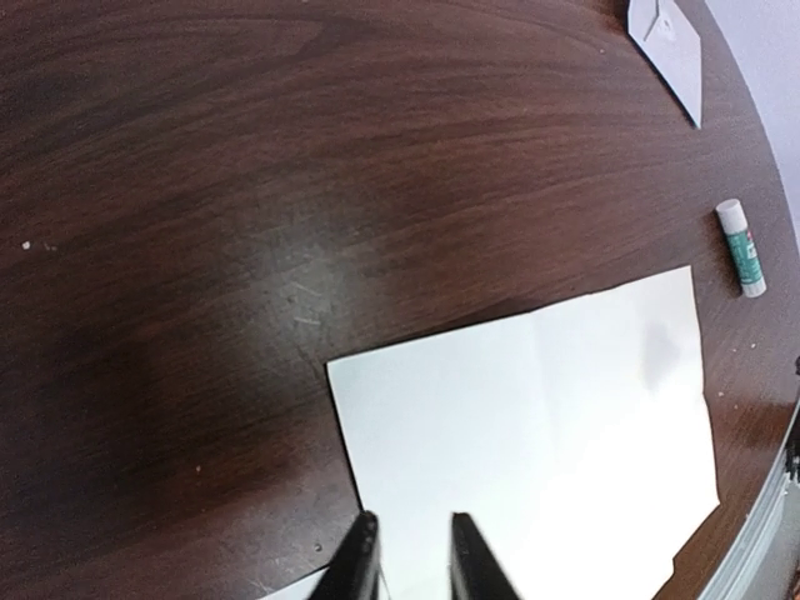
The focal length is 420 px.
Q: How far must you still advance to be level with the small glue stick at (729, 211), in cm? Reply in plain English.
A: The remaining forward travel before the fingers are even with the small glue stick is 22.9cm.
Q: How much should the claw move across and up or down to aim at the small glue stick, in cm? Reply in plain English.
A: Aligning the claw with the small glue stick in the gripper frame takes 26.4cm to the right and 4.9cm up.
